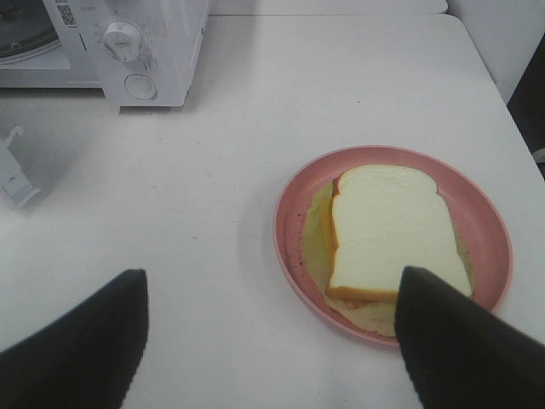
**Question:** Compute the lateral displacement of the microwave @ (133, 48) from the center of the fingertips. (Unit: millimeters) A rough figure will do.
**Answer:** 136 to the left

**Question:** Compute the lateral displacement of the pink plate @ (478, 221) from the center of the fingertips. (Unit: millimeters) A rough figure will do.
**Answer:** 204 to the right

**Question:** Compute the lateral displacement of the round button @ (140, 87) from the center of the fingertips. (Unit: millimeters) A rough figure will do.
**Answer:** 145 to the left

